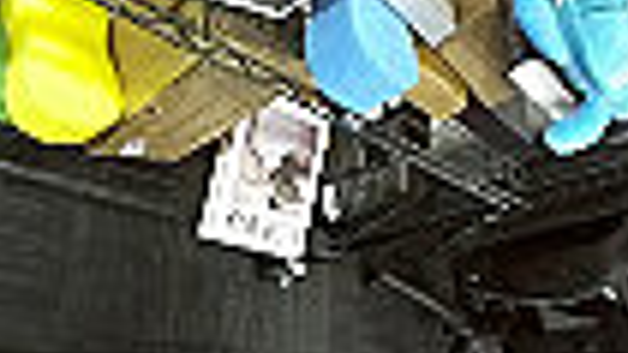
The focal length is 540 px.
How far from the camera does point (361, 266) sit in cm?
127.7

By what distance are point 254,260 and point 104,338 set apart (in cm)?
32.8

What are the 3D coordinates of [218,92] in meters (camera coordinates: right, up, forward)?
(-0.112, 0.098, 0.653)

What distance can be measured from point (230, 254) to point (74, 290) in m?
0.290

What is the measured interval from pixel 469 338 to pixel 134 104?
3.235 feet

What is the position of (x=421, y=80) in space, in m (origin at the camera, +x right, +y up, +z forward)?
(0.120, 0.105, 0.601)

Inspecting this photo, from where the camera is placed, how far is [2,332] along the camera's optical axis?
73.1 centimetres

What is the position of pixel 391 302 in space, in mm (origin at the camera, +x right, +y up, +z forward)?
(196, -315, 1313)

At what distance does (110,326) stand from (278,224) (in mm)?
308

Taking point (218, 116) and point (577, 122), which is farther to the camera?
point (218, 116)

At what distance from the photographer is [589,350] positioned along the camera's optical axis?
955 mm

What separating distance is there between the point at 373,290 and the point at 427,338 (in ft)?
0.825

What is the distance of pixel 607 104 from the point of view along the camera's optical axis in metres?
0.521

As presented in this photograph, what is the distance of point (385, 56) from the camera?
0.502 metres

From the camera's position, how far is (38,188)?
0.847 m

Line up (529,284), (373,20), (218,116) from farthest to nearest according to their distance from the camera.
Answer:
(529,284) > (218,116) > (373,20)

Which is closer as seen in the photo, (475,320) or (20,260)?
(20,260)

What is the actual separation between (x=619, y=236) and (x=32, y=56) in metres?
0.913

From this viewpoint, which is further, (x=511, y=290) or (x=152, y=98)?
(x=511, y=290)

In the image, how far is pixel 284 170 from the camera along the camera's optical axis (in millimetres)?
923

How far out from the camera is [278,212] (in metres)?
0.910

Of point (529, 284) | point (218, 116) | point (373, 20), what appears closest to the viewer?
point (373, 20)

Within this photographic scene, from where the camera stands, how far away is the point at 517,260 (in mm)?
1103
